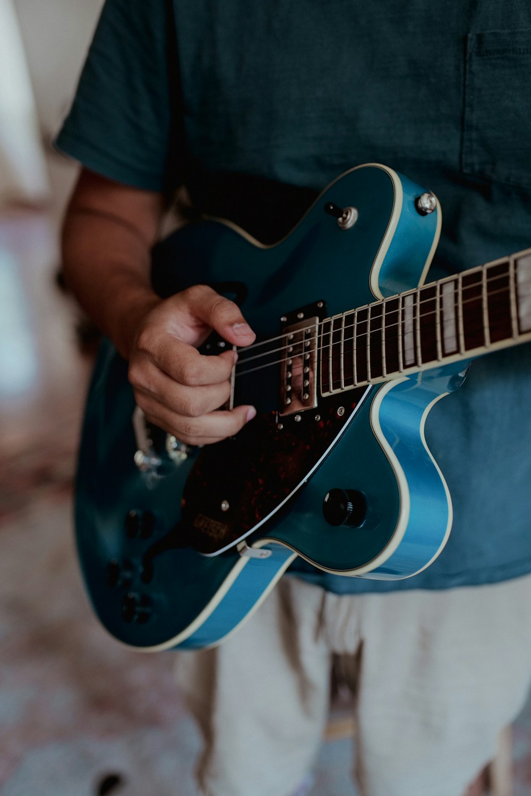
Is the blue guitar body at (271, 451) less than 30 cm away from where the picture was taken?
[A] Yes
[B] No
B
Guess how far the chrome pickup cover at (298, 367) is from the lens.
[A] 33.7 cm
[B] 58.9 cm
B
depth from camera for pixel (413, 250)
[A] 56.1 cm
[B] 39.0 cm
A
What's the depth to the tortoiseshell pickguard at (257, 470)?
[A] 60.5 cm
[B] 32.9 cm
A
